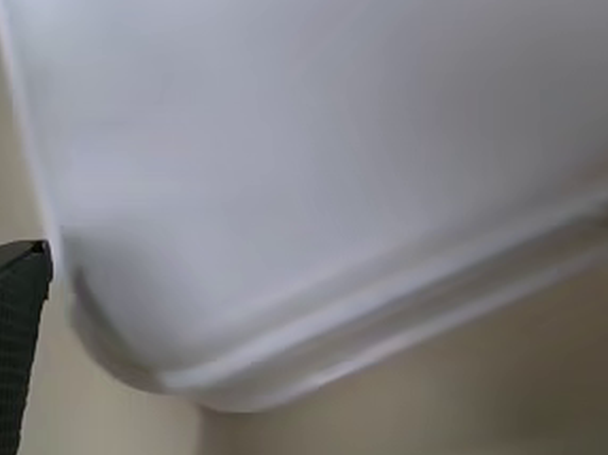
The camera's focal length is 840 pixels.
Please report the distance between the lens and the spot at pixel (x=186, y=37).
10.9 cm
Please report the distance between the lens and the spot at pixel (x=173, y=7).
11.2 cm
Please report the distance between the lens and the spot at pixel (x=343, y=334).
9.7 cm
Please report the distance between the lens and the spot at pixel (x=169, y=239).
9.7 cm
